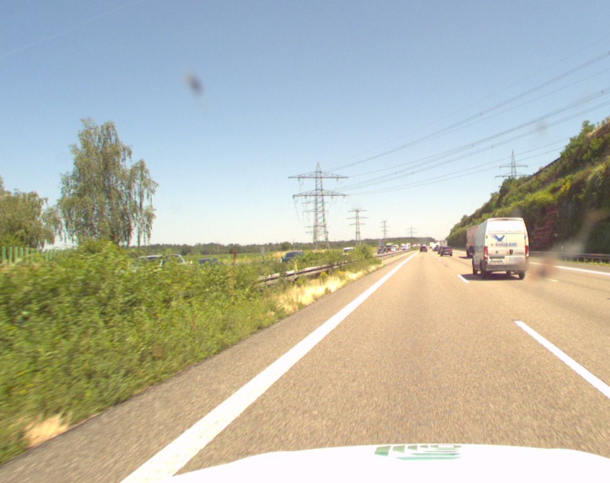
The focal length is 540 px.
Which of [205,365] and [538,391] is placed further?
[205,365]

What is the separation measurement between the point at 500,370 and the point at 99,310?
508 centimetres

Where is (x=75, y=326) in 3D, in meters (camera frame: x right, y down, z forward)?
(-2.42, 0.93, 6.56)

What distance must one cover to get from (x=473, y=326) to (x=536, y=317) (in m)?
1.77

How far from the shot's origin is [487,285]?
63.9 feet

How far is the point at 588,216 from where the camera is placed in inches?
1859

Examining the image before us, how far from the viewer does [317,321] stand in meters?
11.1

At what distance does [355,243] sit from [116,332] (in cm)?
3525

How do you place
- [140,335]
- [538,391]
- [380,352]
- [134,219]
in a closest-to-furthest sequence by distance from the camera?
[538,391], [140,335], [380,352], [134,219]

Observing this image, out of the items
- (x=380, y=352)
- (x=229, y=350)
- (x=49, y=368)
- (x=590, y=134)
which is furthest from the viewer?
(x=590, y=134)

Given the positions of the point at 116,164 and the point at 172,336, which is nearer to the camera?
the point at 172,336

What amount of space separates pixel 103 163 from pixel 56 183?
4.44m

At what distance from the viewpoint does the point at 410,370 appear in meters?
6.32

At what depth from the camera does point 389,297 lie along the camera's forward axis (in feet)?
52.0

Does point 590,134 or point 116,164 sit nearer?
point 116,164

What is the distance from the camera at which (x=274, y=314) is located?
11762 millimetres

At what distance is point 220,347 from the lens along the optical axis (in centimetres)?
844

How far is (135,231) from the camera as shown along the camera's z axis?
5580 cm

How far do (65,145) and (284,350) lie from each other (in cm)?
5220

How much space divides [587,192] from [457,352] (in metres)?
48.7

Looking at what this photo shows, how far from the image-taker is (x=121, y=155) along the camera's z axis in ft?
188

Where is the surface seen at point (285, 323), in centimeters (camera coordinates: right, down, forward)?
(-27, 162, 1106)

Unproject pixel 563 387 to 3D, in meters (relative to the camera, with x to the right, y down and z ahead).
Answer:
(2.69, 1.50, 5.15)
